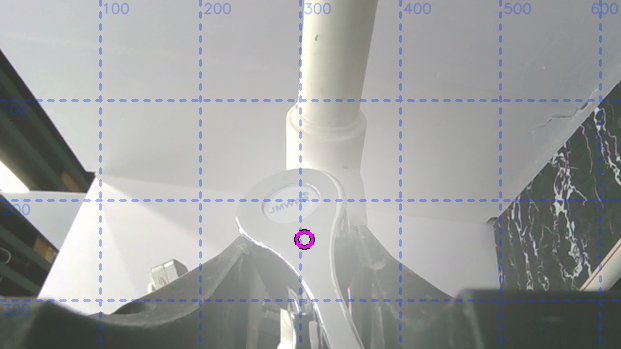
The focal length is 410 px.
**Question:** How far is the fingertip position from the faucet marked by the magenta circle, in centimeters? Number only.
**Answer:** 4.3

